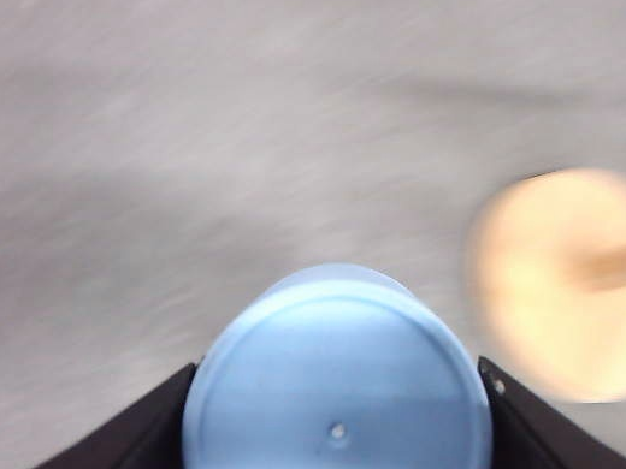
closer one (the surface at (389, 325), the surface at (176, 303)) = surface at (389, 325)
